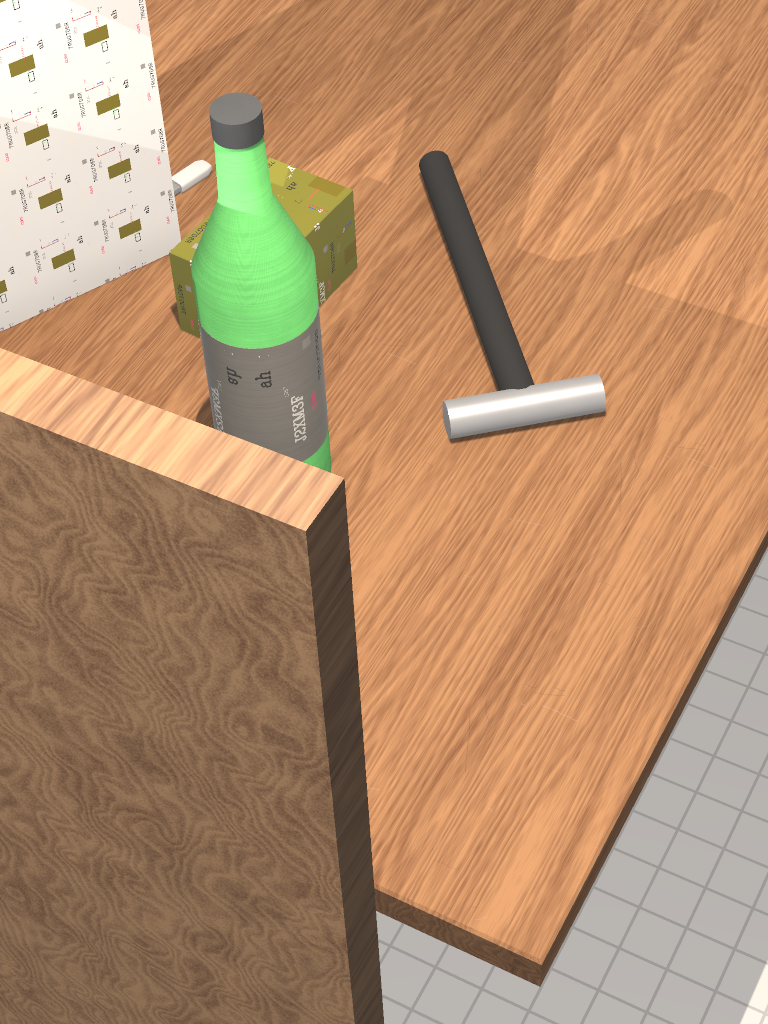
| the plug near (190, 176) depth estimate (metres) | 1.5 |
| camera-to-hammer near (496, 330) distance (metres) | 1.3 |
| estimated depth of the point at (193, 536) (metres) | 0.5 |
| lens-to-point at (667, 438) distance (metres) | 1.3 |
